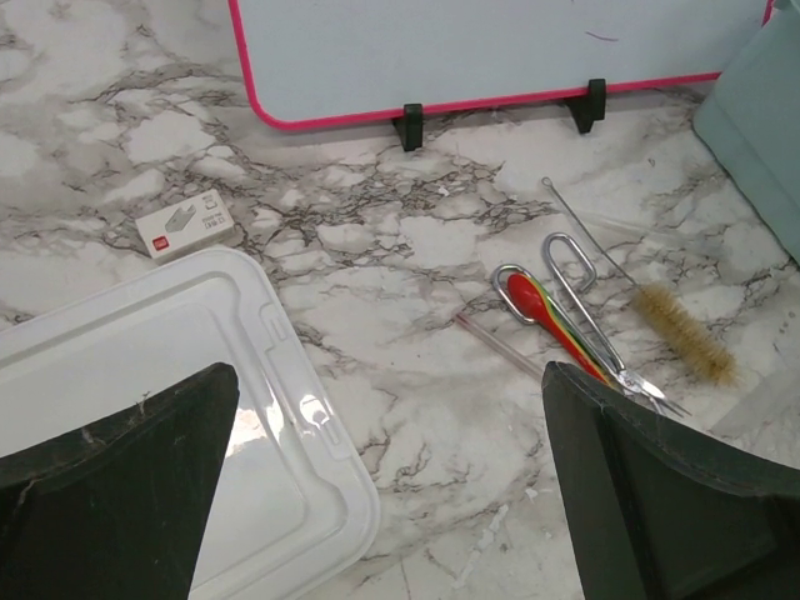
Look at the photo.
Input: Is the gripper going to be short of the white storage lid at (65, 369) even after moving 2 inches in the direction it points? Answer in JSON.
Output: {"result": true}
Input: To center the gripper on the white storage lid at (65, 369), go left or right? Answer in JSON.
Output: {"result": "left"}
